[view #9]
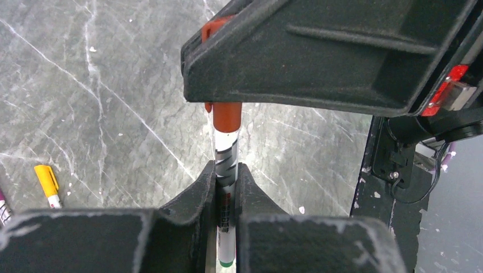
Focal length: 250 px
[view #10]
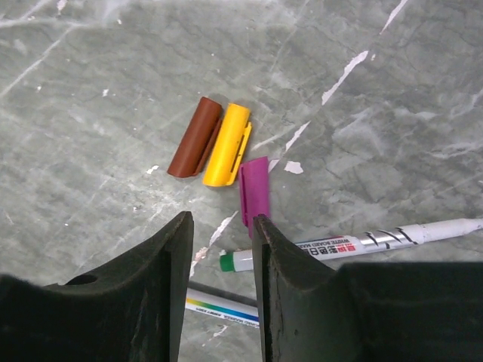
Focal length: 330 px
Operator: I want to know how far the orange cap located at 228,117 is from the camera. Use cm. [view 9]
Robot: It's roughly 9.2 cm from the lens.
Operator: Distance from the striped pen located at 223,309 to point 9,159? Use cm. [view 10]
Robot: ~14.7 cm
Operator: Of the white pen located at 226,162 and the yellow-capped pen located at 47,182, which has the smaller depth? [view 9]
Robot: Going with the white pen.
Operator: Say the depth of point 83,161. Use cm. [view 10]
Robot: That's 17.8 cm.
